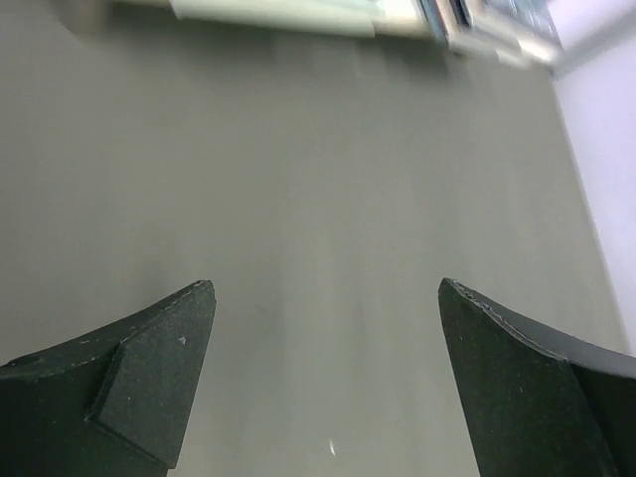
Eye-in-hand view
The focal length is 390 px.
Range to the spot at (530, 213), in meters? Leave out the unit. 0.516
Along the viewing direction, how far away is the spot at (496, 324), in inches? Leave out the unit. 3.9
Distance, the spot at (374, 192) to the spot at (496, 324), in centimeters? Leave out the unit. 26.2
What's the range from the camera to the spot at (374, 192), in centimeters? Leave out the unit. 35.3
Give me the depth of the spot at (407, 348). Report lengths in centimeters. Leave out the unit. 32.1
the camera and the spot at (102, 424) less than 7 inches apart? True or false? True
